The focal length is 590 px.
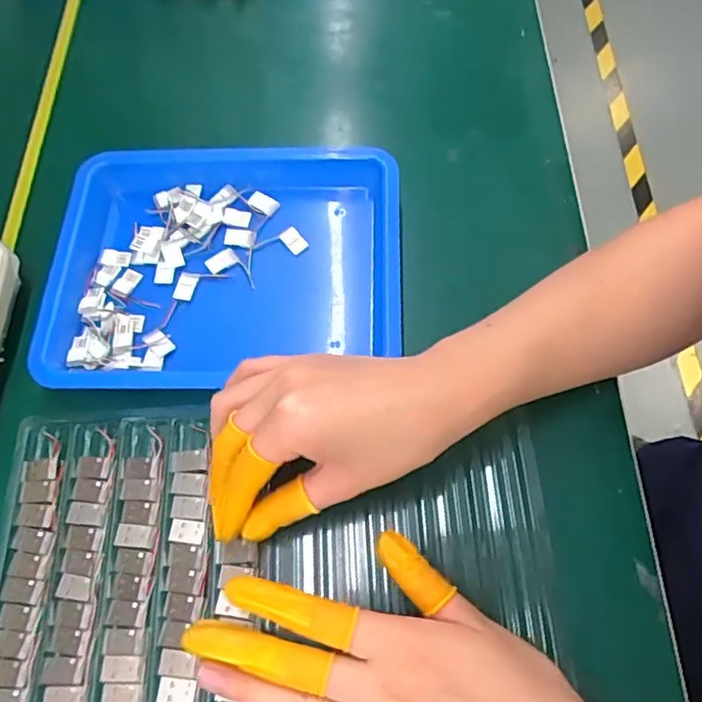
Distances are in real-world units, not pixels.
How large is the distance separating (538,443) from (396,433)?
118 mm

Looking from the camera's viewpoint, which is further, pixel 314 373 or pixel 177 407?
pixel 177 407

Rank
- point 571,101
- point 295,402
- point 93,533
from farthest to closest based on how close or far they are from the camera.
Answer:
point 571,101, point 93,533, point 295,402

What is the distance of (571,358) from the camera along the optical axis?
29.8 cm

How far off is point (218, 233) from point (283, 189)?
5.5 cm

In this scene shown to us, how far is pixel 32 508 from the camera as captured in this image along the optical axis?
1.057ft

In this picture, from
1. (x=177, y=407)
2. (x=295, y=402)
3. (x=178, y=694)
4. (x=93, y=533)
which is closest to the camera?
(x=295, y=402)

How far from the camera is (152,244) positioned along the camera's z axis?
389 millimetres

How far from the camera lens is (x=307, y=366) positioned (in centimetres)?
28.1

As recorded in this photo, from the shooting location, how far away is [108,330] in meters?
0.363

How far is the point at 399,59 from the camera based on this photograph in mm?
469

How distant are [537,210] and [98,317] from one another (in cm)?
30.6

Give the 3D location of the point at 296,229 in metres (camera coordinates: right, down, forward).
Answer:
(-0.037, -0.081, 0.390)

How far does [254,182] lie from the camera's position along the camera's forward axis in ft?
1.330

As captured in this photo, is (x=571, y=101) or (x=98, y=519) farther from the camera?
(x=571, y=101)

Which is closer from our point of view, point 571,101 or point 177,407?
point 177,407

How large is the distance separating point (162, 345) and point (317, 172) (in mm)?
155

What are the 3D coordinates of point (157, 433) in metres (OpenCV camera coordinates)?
(-0.112, 0.048, 0.339)

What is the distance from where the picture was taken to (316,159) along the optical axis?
15.42 inches

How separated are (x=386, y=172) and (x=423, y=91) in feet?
0.332

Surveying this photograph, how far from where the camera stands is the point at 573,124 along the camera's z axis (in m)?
1.384

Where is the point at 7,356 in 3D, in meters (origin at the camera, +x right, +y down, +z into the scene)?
(-0.207, 0.003, 0.353)

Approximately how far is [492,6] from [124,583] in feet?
1.646
